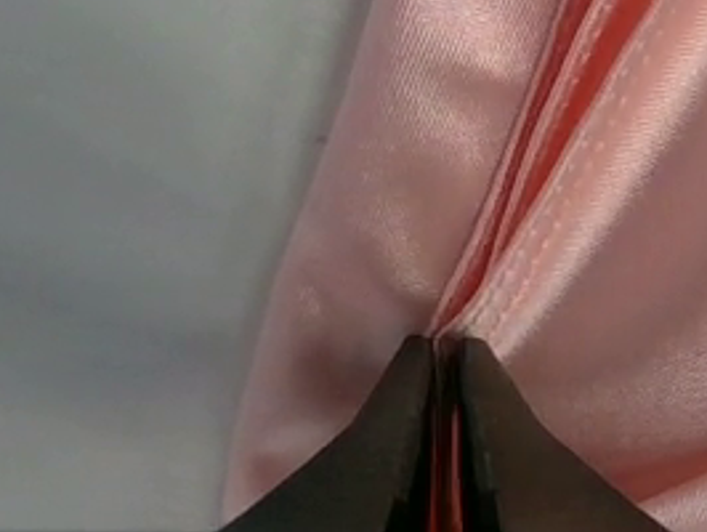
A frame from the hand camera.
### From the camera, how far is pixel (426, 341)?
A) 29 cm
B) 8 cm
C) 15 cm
C) 15 cm

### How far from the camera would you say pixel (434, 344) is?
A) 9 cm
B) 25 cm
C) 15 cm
C) 15 cm

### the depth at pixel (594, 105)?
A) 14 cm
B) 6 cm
A) 14 cm

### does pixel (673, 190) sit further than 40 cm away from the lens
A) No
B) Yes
A) No

